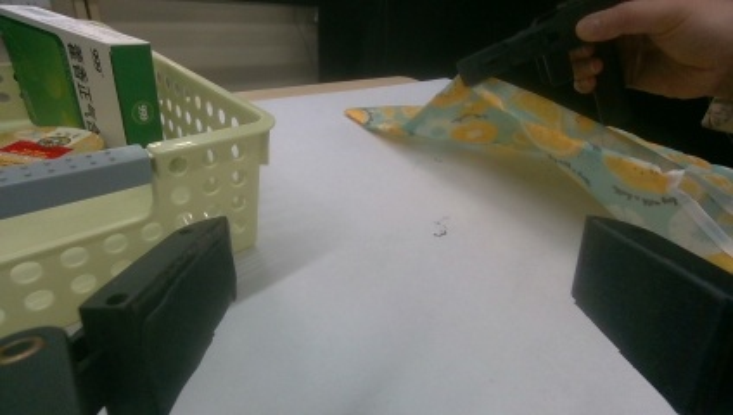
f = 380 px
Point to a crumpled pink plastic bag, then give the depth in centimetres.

Can't see any crumpled pink plastic bag.

